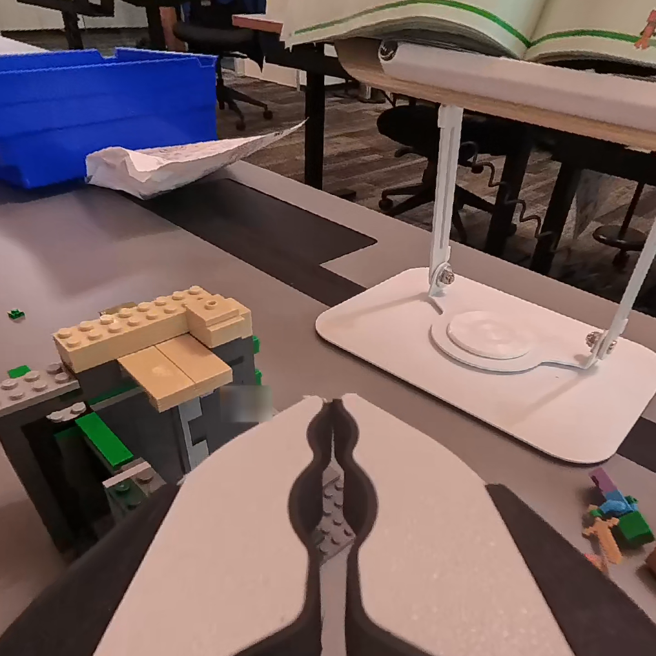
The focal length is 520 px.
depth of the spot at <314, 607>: 2.6 in
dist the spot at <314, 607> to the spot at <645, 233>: 121.7 in
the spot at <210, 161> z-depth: 22.0 in
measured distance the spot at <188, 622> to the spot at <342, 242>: 19.9 in
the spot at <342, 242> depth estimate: 21.8 in
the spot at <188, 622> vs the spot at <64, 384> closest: The spot at <188, 622>
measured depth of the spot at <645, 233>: 106.0 in
